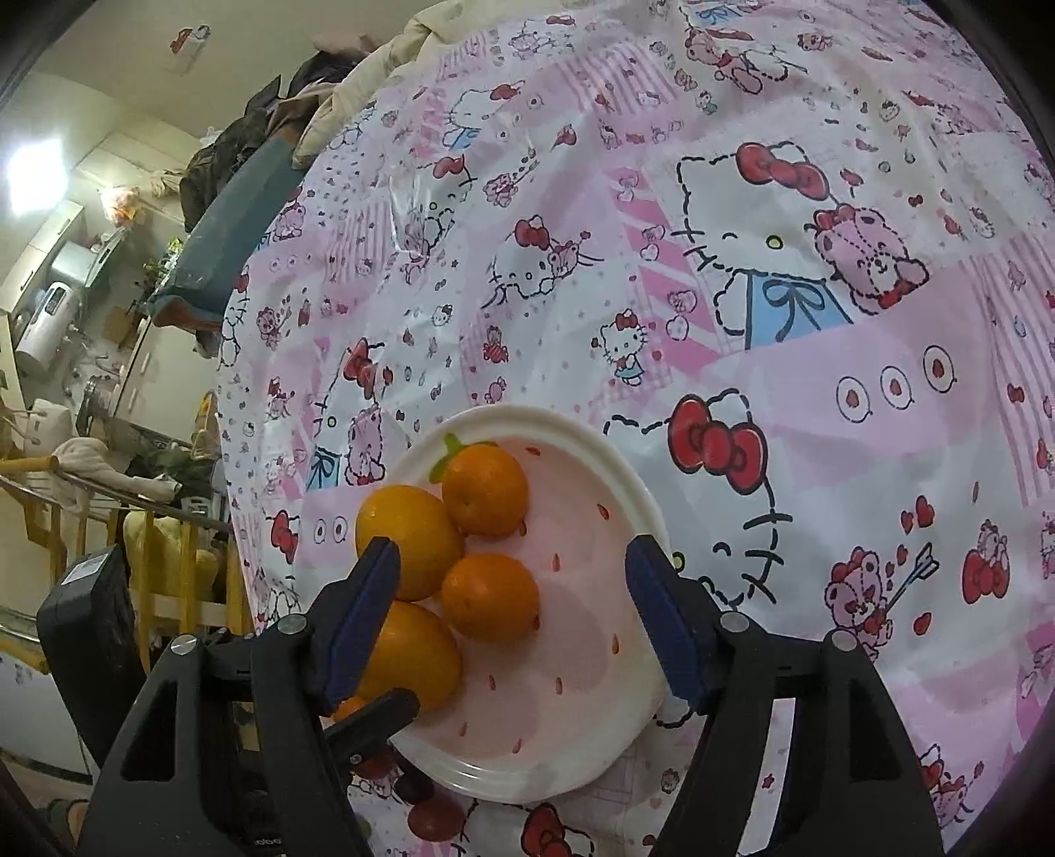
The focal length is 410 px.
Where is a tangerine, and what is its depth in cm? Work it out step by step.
Location: (485, 483)
Edges: (485, 444), (485, 536)
Size in pixels = 536 - 444 = 92 px
Physical size: about 4.4 cm
Distance from the camera = focal length * physical size / size in pixels = 410 * 4.4 / 92 = 19.6 cm
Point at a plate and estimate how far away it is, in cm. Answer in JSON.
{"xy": [540, 715], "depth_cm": 15.9}
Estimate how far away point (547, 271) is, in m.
0.228
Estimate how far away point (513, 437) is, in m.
0.201
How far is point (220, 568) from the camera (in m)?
1.448
